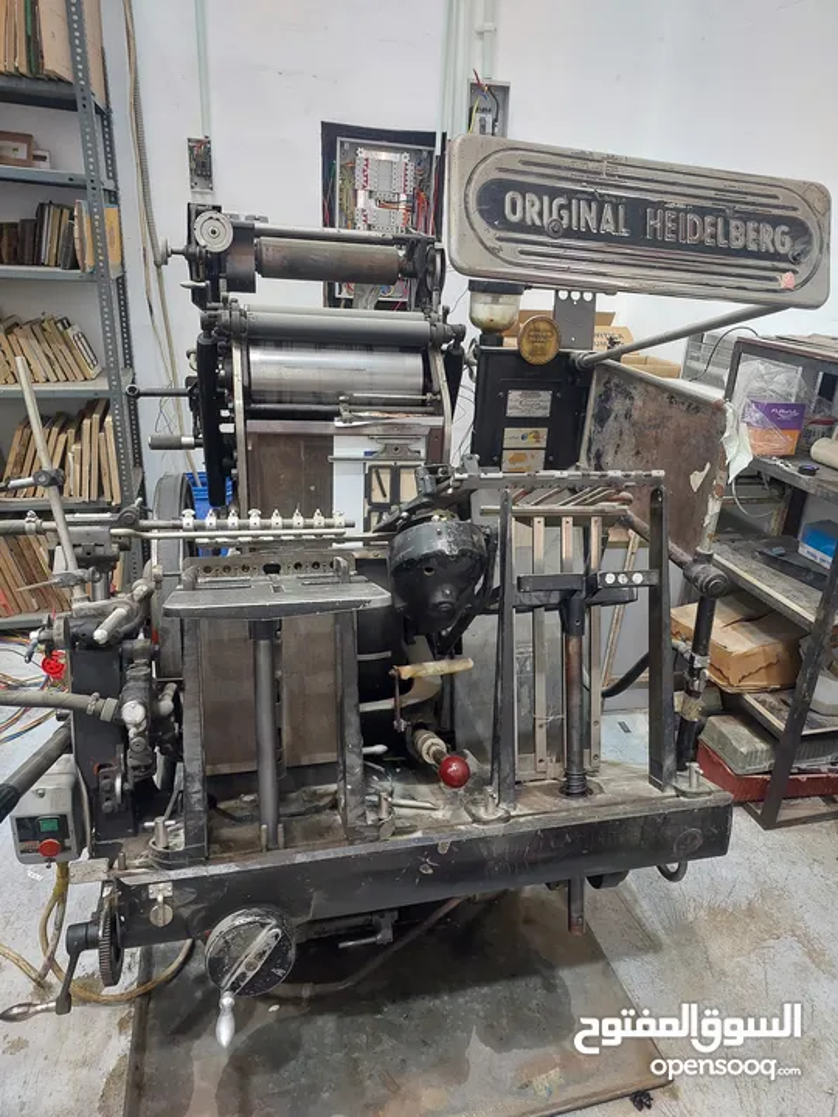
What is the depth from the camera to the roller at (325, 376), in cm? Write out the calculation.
Opposite edges: (248, 375), (424, 380)
True span parallel to the image plane ≈ 36.2 cm
Span in pixels = √((424 − 248)² + (380 − 375)²) = 176 px
Focal length ≈ 740 px
Distance = focal length × true span / span in pixels = 740 × 36.2 / 176 = 152.2 cm
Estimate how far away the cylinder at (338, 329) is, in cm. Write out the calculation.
Opposite edges: (245, 325), (431, 331)
True span parallel to the image plane ≈ 37.0 cm
Span in pixels = √((431 − 245)² + (331 − 325)²) = 186 px
Distance = focal length × true span / span in pixels = 740 × 37.0 / 186 = 147.2 cm
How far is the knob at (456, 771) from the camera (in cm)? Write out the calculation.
Opposite edges: (454, 753), (454, 789)
True span parallel to the image plane ≈ 6.1 cm
Span in pixels = 789 − 753 = 36 px
Distance = focal length × true span / span in pixels = 740 × 6.1 / 36 = 125.4 cm
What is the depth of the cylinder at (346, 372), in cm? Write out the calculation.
Opposite edges: (248, 375), (424, 379)
True span parallel to the image plane ≈ 36.2 cm
Span in pixels = √((424 − 248)² + (379 − 375)²) = 176 px
Distance = focal length × true span / span in pixels = 740 × 36.2 / 176 = 152.2 cm
